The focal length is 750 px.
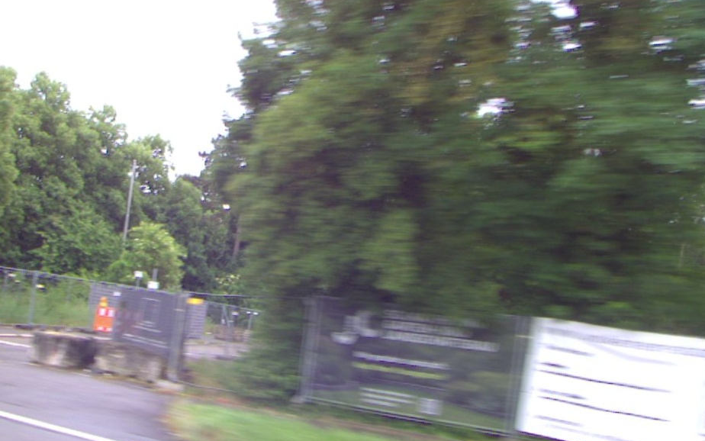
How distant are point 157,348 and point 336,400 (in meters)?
7.88

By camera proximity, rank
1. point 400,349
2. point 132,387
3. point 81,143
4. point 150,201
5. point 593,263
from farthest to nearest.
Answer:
1. point 150,201
2. point 81,143
3. point 132,387
4. point 400,349
5. point 593,263

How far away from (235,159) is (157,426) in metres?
6.74

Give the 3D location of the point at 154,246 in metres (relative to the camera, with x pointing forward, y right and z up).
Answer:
(44.60, -11.97, -1.45)

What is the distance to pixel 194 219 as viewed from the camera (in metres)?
57.3

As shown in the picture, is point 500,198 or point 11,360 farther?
point 11,360

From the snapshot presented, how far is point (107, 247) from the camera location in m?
45.8

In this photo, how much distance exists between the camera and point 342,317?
1309 centimetres

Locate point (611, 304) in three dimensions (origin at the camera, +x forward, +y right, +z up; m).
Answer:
(12.18, 3.81, -1.26)

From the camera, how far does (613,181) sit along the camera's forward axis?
1056 centimetres

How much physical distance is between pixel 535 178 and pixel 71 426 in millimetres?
7417

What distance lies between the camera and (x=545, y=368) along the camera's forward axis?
1196cm

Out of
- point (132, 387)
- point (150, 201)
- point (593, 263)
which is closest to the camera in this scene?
point (593, 263)

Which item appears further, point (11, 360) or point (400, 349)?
point (11, 360)

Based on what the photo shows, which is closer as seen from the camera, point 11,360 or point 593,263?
point 593,263

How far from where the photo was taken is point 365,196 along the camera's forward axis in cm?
1308

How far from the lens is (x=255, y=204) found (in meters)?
11.9

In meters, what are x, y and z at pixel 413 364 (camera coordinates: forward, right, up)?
(12.57, 0.99, -2.27)

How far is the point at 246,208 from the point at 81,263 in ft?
120

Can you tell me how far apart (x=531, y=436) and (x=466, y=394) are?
3.63 feet

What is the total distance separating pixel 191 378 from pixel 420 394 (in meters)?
7.19

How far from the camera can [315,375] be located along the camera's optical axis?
13.0 metres

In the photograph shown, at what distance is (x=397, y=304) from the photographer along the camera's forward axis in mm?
12920
